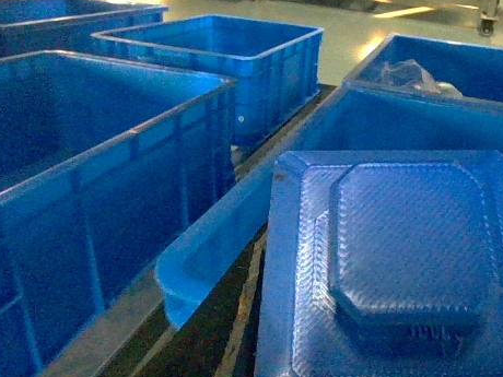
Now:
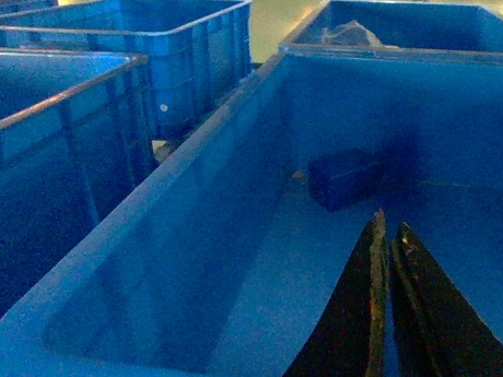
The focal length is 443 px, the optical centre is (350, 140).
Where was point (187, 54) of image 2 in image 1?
[266, 75]
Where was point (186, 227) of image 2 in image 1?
[261, 222]
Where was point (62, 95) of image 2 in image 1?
[178, 108]
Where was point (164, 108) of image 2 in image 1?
[241, 119]
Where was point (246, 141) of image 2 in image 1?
hidden
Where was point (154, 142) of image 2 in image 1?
[231, 147]
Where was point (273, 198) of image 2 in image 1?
hidden
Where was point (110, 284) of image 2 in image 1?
[215, 252]
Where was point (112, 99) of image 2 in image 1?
[208, 113]
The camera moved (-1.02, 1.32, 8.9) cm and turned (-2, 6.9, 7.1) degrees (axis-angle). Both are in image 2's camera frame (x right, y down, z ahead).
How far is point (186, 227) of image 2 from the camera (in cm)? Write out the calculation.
Match in image 1: (261, 222)
Lens distortion: small
With the camera's turn undone = (261, 222) rotated by (2, -6.9, -7.1) degrees = (215, 222)
Parallax in x = 215 - 186 = 29 px
Pixels from centre = 215 - 350 = -135 px
Depth = (focal length · move right - pixels from centre · move ahead) / parallax = (443 · (-1.02) - (-135) · 8.9) / 29 = (-451.86 - (-1201.5)) / 29 = 749.64 / 29 = 25.8 cm
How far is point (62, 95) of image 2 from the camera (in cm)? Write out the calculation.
Match in image 1: (178, 108)
Lens distortion: small
With the camera's turn undone = (178, 108) rotated by (2, -6.9, -7.1) degrees = (109, 116)
Parallax in x = 109 - 62 = 47 px
Pixels from centre = 109 - 350 = -241 px
Depth = (focal length · move right - pixels from centre · move ahead) / parallax = (443 · (-1.02) - (-241) · 8.9) / 47 = (-451.86 - (-2144.9)) / 47 = 1693.04 / 47 = 36.0 cm
